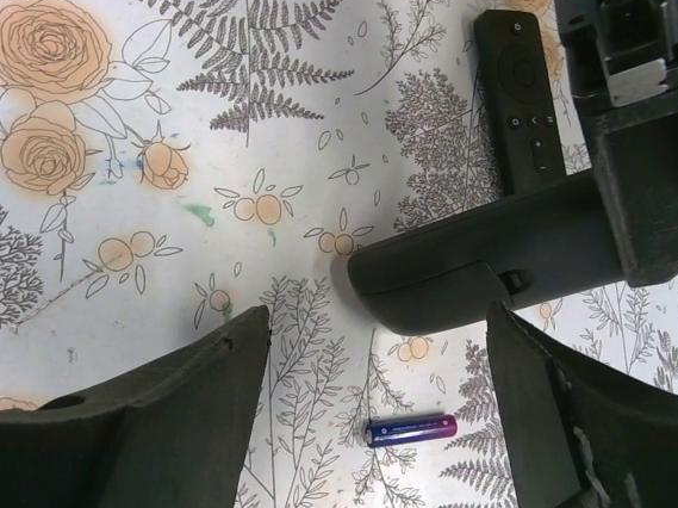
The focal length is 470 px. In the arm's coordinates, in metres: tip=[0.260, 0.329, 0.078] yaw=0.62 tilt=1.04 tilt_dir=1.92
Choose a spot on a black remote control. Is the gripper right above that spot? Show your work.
Black remote control: pixel (509, 45)
Spot straight below the gripper: (321, 314)
Error right in the image: about 0.092 m
Error up in the image: about 0.138 m
Image right, in the arm's axes = (cos(yaw), sin(yaw)) = (cos(0.62), sin(0.62)) = (0.814, 0.581)
Image up, in the arm's axes = (-sin(yaw), cos(yaw)) = (-0.581, 0.814)
Move = error right * image right + error up * image up = 0.092 * (0.814, 0.581) + 0.138 * (-0.581, 0.814) = (-0.005, 0.166) m
Goal = tip + move = (0.260, 0.329) + (-0.005, 0.166) = (0.255, 0.495) m
Distance to move = sqrt((-0.005)^2 + 0.166^2) = 0.166 m
Lined up (within 0.02 m)? 0.166 >= 0.02, so no
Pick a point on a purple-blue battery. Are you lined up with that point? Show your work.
Purple-blue battery: pixel (403, 431)
Spot straight below the gripper: (321, 314)
Error right in the image: about 0.036 m
Error up in the image: about -0.051 m
Image right, in the arm's axes = (cos(yaw), sin(yaw)) = (cos(0.62), sin(0.62)) = (0.814, 0.581)
Image up, in the arm's axes = (-sin(yaw), cos(yaw)) = (-0.581, 0.814)
Move = error right * image right + error up * image up = 0.036 * (0.814, 0.581) + (-0.051) * (-0.581, 0.814) = (0.059, -0.021) m
Goal = tip + move = (0.260, 0.329) + (0.059, -0.021) = (0.319, 0.308) m
Distance to move = sqrt(0.059^2 + (-0.021)^2) = 0.063 m
Lined up (within 0.02 m)? 0.063 >= 0.02, so no
